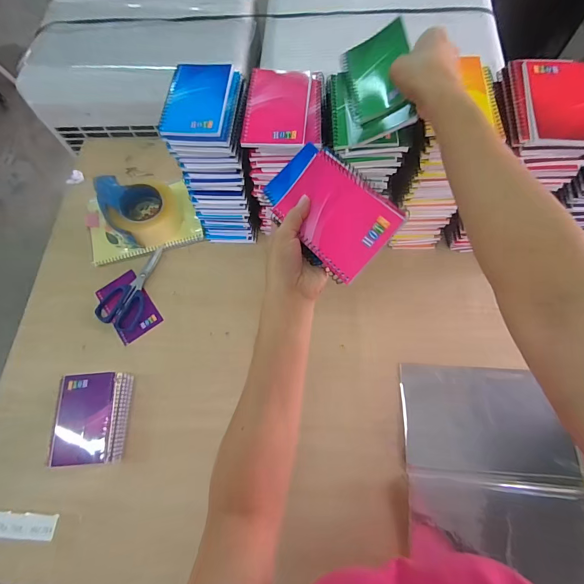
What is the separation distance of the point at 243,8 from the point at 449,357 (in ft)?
2.852

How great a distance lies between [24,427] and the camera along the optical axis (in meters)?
0.580

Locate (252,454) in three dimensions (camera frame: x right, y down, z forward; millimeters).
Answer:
(-37, 152, 326)

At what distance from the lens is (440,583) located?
0.231 m

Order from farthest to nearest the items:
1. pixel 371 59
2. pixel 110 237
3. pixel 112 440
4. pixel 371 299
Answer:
pixel 110 237, pixel 371 299, pixel 112 440, pixel 371 59

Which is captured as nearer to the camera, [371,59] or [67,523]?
[371,59]

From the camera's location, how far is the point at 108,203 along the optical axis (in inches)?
26.02

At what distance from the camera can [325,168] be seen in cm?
37.3

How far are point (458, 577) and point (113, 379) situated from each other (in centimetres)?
50.8

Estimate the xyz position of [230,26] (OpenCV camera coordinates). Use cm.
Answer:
(-13.7, -59.4, 77.9)

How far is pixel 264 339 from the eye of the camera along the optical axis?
346mm

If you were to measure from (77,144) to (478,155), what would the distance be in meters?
0.936

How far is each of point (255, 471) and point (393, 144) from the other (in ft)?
1.330

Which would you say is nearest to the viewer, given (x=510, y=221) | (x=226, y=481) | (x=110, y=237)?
(x=510, y=221)

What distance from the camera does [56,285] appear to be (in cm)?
66.6

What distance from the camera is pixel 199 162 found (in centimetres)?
50.6

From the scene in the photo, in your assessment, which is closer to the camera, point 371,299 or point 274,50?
point 371,299

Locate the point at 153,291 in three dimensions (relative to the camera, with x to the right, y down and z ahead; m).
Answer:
(-0.264, 0.000, 0.666)

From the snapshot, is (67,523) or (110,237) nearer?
(67,523)

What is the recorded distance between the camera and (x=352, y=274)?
33.6cm

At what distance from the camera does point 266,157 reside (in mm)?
469

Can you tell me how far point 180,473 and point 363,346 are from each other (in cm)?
36.4

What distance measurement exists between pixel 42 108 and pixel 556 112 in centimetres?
95.2
